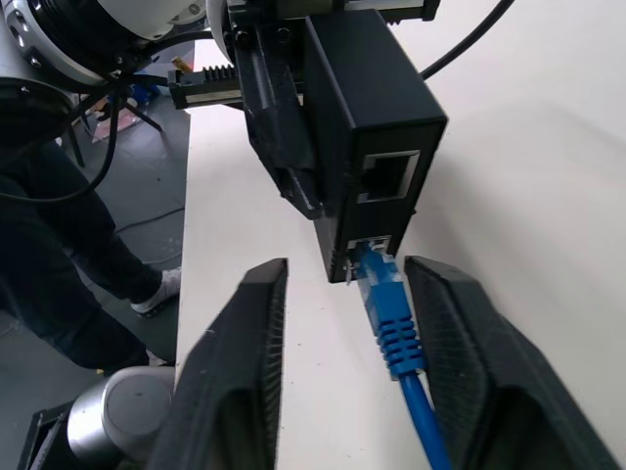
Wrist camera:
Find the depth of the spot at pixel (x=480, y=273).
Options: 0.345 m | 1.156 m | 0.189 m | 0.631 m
0.189 m

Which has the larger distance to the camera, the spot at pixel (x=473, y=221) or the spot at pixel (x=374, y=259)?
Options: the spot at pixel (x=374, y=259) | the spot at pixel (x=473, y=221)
the spot at pixel (x=473, y=221)

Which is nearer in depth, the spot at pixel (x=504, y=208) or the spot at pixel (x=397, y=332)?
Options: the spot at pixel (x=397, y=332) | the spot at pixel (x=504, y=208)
the spot at pixel (x=397, y=332)

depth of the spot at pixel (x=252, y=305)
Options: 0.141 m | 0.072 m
0.072 m

